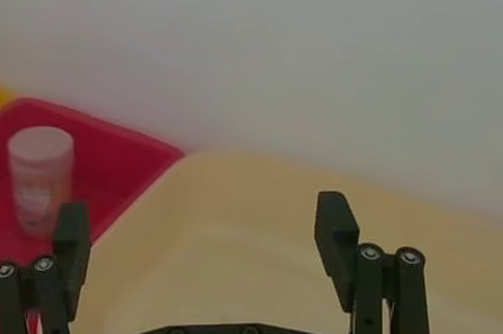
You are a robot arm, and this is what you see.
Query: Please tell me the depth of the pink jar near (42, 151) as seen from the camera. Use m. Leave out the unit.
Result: 0.418
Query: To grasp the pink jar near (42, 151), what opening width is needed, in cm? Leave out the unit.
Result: 4.4
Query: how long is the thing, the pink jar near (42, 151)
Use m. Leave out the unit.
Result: 0.089
